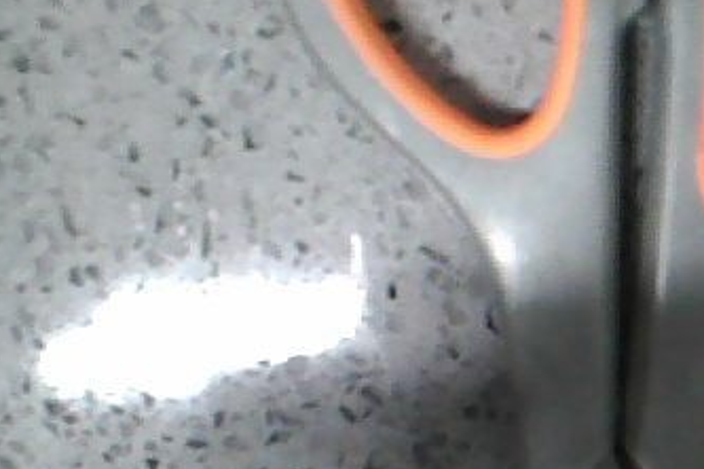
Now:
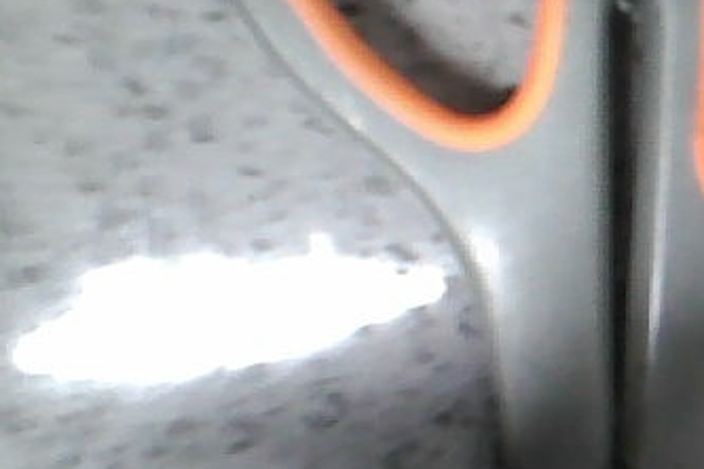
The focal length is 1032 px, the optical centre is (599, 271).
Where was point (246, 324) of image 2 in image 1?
[289, 320]
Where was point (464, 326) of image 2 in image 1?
[488, 324]
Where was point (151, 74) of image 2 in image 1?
[207, 86]
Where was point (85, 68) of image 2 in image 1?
[147, 81]
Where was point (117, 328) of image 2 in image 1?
[169, 323]
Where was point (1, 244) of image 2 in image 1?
[63, 243]
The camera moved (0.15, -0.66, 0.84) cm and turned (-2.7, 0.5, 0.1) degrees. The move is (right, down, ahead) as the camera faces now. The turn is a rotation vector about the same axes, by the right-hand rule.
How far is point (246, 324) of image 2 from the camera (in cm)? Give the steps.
Same point in image 1: (289, 320)
Lens distortion: small
Without the rotation = (289, 320) rotated by (2.7, -0.5, -0.1) degrees = (280, 272)
Parallax in y = 272 − 324 = -52 px
Pixels from centre = 272 − 271 = 1 px
Depth = (focal length × move down − pixels from centre × move ahead) / parallax = (1032 × (-0.66) − 1 × 0.84) / (-52) = (-681.12 − 0.84) / (-52) = -681.96 / (-52) = 13.1 cm
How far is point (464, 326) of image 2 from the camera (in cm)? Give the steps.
Same point in image 1: (488, 324)
Lens distortion: small
Without the rotation = (488, 324) rotated by (2.7, -0.5, -0.1) degrees = (479, 276)
Parallax in y = 276 − 326 = -50 px
Pixels from centre = 276 − 271 = 5 px
Depth = (focal length × move down − pixels from centre × move ahead) / parallax = (1032 × (-0.66) − 5 × 0.84) / (-50) = (-681.12 − 4.2) / (-50) = -685.32 / (-50) = 13.7 cm
